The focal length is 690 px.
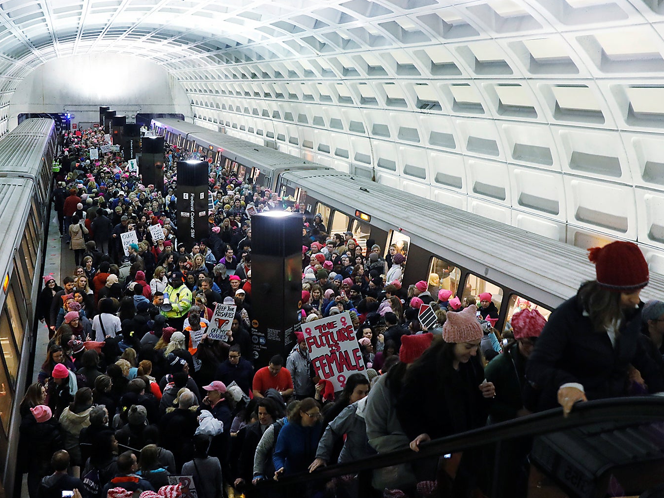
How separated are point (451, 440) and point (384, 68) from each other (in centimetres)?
1729

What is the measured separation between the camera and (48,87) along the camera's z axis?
210 feet

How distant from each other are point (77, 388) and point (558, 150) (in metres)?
10.1

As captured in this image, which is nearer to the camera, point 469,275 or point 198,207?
point 469,275

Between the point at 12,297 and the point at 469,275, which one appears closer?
the point at 12,297

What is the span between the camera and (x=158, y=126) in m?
55.0

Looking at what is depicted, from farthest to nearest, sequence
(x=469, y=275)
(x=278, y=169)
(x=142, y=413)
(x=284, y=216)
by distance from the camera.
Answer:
1. (x=278, y=169)
2. (x=469, y=275)
3. (x=284, y=216)
4. (x=142, y=413)

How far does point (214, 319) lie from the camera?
10245 mm

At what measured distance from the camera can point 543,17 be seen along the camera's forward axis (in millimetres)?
11592

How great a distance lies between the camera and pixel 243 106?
42341mm

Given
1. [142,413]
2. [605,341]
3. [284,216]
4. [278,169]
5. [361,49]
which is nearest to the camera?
[605,341]

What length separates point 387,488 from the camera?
12.5 feet

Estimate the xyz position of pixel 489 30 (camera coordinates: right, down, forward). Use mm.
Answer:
(3177, -4413, 13415)

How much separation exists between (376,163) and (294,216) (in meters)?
13.3

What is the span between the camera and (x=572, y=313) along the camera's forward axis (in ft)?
9.62

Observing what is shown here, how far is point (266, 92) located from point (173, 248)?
17176 mm

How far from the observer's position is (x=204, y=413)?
25.7 ft

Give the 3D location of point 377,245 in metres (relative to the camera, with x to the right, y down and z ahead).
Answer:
(1.34, -0.10, 19.92)

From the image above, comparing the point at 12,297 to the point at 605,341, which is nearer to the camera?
the point at 605,341

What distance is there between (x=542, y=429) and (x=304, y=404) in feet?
10.3

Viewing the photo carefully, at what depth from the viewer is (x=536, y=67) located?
13.6 m

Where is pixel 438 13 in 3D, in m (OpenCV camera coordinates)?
(2.33, -5.15, 14.66)

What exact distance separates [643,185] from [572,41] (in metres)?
2.92
